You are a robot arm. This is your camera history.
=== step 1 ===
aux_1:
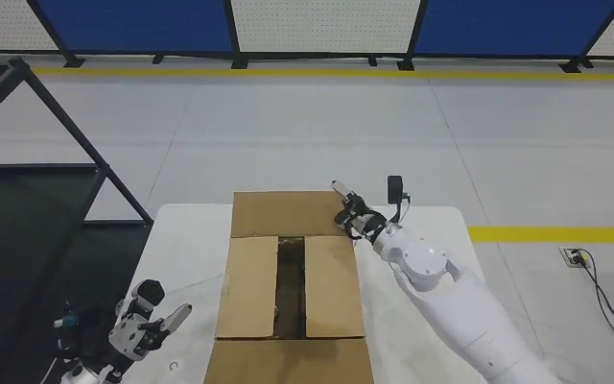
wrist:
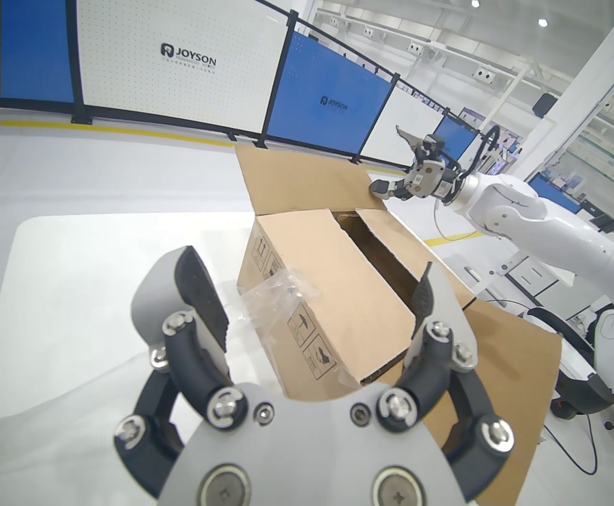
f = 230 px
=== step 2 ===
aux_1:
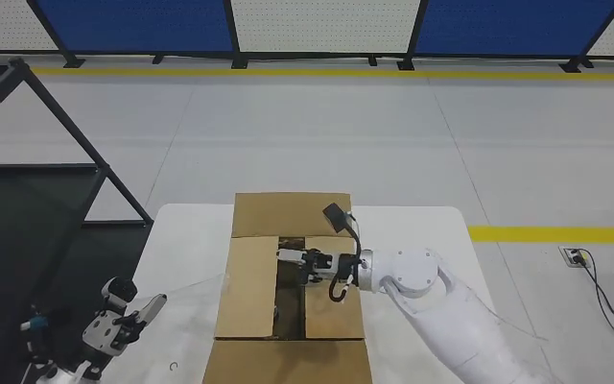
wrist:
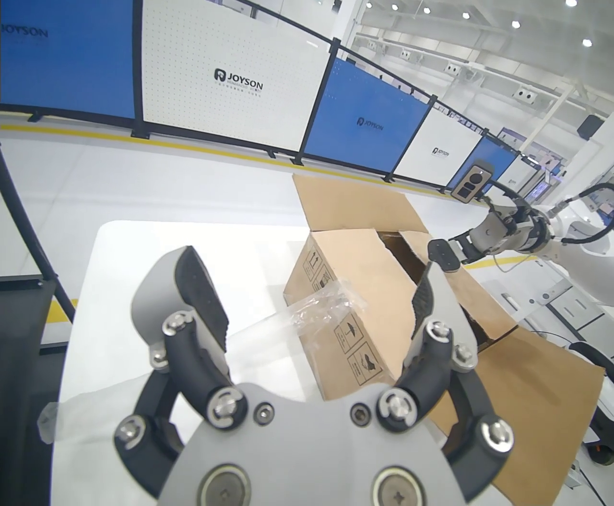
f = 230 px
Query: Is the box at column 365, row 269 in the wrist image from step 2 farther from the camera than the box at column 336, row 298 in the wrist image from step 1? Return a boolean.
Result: true
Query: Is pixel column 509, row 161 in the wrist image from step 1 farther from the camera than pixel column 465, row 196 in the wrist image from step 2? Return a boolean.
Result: true
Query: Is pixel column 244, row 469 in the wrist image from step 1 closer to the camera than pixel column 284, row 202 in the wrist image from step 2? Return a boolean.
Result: true
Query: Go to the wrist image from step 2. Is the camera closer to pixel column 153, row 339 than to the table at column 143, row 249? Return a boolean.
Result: true
